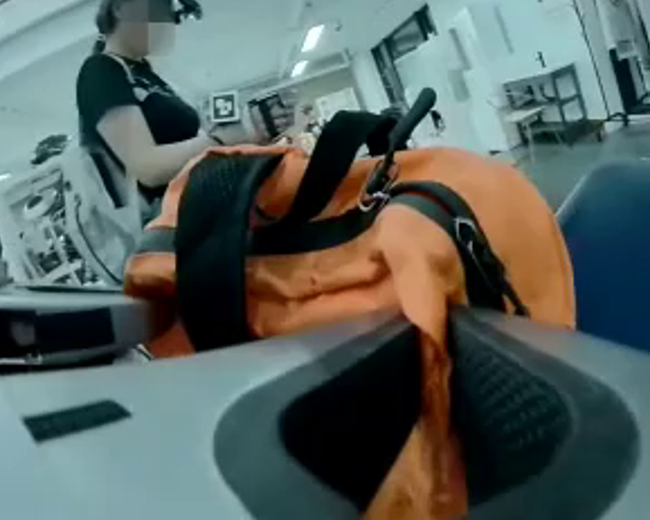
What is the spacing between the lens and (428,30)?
3.912m

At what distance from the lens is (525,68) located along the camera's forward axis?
276.3cm

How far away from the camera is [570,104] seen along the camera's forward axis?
2420mm

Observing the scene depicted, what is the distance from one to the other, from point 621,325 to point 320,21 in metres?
4.914

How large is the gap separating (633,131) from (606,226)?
2937 mm

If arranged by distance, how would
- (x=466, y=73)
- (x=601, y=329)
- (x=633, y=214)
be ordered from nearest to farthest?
1. (x=633, y=214)
2. (x=601, y=329)
3. (x=466, y=73)

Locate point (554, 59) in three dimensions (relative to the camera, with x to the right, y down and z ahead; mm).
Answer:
(2151, -1841, 2342)

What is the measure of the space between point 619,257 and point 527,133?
3.251 meters

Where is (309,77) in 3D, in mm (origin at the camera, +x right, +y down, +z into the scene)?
(-379, -2785, 4934)

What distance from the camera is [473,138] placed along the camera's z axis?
375.3 cm

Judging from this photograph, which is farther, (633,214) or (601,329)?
(601,329)

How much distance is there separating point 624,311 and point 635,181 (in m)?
0.174

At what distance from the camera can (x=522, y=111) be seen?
2.753m

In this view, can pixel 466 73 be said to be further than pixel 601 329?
Yes

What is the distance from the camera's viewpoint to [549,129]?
103.43 inches

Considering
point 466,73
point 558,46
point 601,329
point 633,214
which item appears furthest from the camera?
point 466,73

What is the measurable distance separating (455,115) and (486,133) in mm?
564

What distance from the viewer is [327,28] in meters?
4.093

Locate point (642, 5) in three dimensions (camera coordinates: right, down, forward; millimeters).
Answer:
(2098, -1615, 1175)

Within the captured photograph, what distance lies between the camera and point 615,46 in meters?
1.599

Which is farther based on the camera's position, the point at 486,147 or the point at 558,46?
the point at 486,147

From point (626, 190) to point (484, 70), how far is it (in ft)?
11.478

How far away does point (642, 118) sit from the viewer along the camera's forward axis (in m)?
1.999
